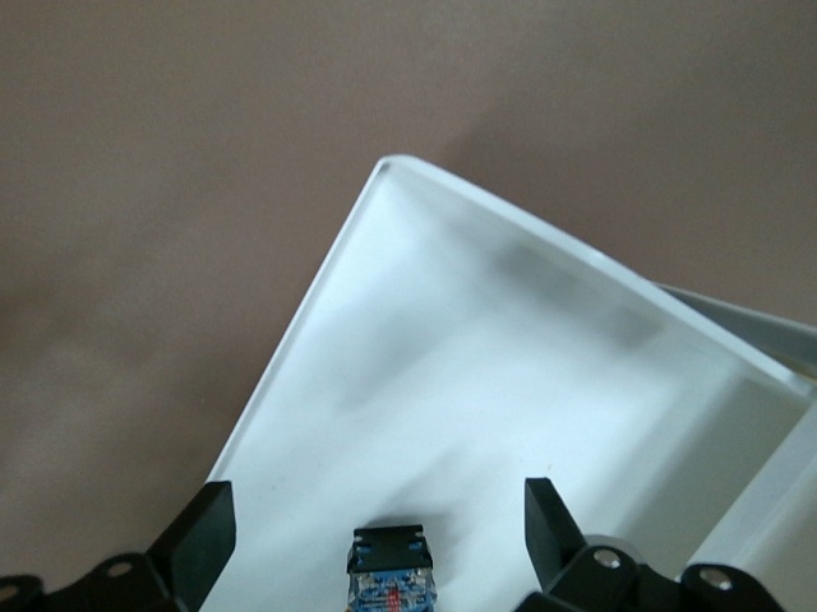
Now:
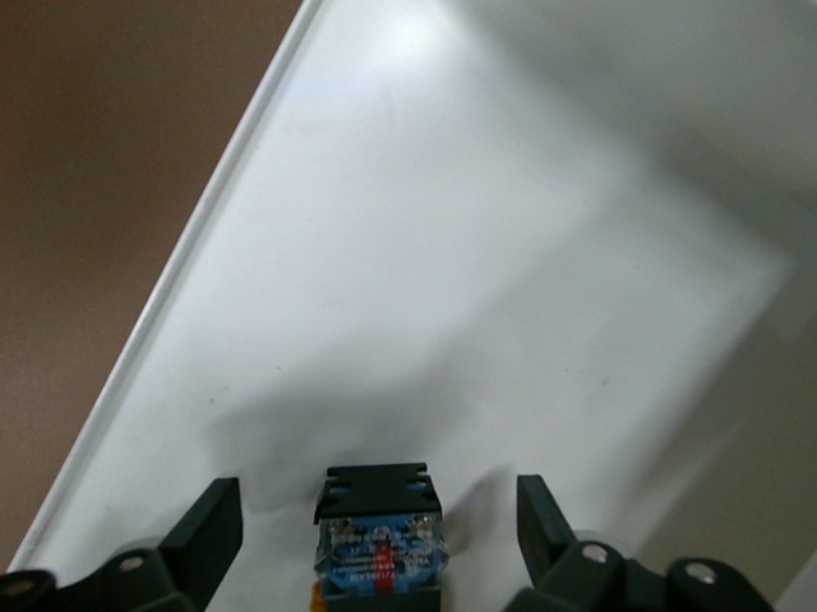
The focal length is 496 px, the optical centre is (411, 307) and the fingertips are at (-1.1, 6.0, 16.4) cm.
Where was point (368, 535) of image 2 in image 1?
[383, 583]
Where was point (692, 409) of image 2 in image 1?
[612, 485]
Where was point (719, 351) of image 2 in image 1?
[629, 445]
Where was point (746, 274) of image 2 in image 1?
[647, 394]
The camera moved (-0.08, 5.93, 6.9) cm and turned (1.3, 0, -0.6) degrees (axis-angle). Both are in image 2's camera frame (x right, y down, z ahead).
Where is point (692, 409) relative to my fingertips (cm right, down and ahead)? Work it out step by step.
Match in image 1: (612, 485)
Lens distortion: small
Corrected for the turn = (612, 485) rotated by (-1.3, 0, 0.6) degrees = (612, 500)
Parallax in y = 500 - 409 = 91 px
Pixels from centre = 500 - 307 = 193 px
Depth = (focal length * move down - pixels from centre * move ahead) / parallax = (496 * 5.93 - 193 * 6.9) / 91 = (2941.28 - 1331.7) / 91 = 1609.58 / 91 = 17.7 cm
Right of the camera = (x - centre x) * depth / focal length = (692 - 411) * 17.7 / 496 = 10.0 cm
Down from the camera = (y - centre y) * depth / focal length = (409 - 307) * 17.7 / 496 = 3.6 cm
Offset = (right, down, depth) - fingertips = (10.0, 3.6, 17.7) - (-1.1, 6.0, 16.4) = (11.1, -2.4, 1.3) cm
Is that point where the fingertips would close? no
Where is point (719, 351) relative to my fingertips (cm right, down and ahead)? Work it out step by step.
Match in image 1: (629, 445)
Lens distortion: small
Corrected for the turn = (629, 445) rotated by (-1.3, 0, 0.6) degrees = (629, 460)
Parallax in y = 460 - 351 = 109 px
Pixels from centre = 460 - 307 = 153 px
Depth = (focal length * move down - pixels from centre * move ahead) / parallax = (496 * 5.93 - 153 * 6.9) / 109 = (2941.28 - 1055.7) / 109 = 1885.58 / 109 = 17.3 cm
Right of the camera = (x - centre x) * depth / focal length = (719 - 411) * 17.3 / 496 = 10.7 cm
Down from the camera = (y - centre y) * depth / focal length = (351 - 307) * 17.3 / 496 = 1.5 cm
Offset = (right, down, depth) - fingertips = (10.7, 1.5, 17.3) - (-1.1, 6.0, 16.4) = (11.8, -4.5, 0.9) cm
Is that point where the fingertips would close? no
